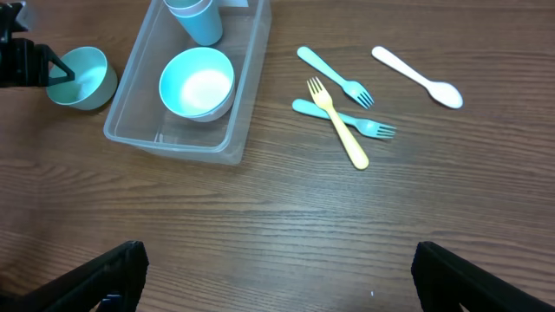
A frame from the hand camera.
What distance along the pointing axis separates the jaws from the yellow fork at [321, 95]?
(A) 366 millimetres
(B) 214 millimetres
(A)
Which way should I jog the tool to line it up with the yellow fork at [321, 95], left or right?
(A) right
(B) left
(A)
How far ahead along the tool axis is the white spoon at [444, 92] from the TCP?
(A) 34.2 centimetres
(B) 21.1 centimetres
(A)
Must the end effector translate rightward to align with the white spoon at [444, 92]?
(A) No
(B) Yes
(B)
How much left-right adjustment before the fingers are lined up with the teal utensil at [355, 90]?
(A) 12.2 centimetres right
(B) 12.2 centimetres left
(A)
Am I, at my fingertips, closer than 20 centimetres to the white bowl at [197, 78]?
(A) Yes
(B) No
(B)
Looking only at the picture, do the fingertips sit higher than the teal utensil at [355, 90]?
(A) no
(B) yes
(A)
